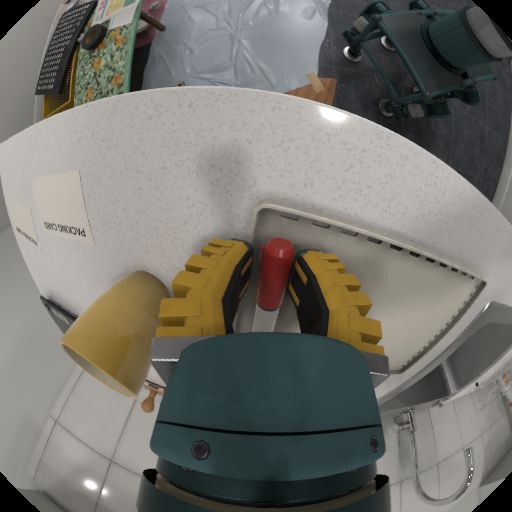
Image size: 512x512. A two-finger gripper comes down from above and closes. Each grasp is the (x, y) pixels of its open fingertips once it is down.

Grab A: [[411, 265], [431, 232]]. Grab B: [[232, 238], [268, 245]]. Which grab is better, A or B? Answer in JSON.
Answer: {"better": "A", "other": "blocked"}

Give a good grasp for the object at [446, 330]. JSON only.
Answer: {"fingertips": [[415, 263], [431, 234]]}

